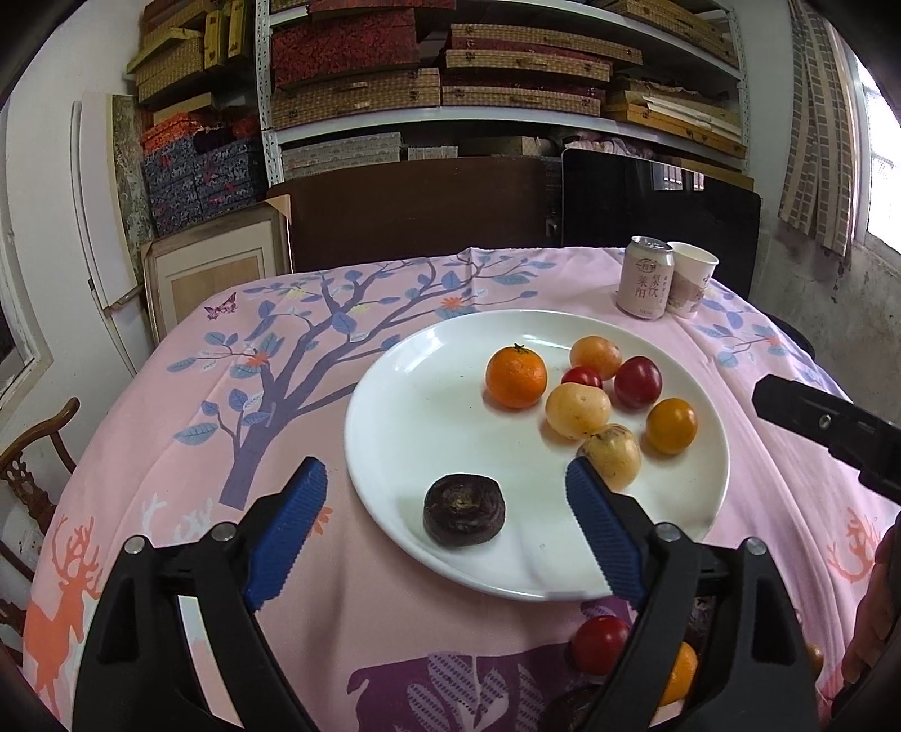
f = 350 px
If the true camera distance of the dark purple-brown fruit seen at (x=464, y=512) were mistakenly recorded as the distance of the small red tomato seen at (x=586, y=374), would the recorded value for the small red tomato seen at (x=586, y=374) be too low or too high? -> too low
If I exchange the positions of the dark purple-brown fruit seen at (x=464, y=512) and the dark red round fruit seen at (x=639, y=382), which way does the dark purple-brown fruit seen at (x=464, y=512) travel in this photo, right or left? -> right
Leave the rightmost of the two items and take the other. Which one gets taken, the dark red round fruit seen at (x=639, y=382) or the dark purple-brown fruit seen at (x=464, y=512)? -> the dark purple-brown fruit
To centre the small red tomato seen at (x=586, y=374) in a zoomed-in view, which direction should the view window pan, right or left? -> right
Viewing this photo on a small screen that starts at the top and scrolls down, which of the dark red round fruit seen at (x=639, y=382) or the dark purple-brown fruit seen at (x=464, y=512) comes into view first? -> the dark red round fruit
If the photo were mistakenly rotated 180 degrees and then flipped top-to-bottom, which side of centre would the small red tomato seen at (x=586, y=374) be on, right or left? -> left
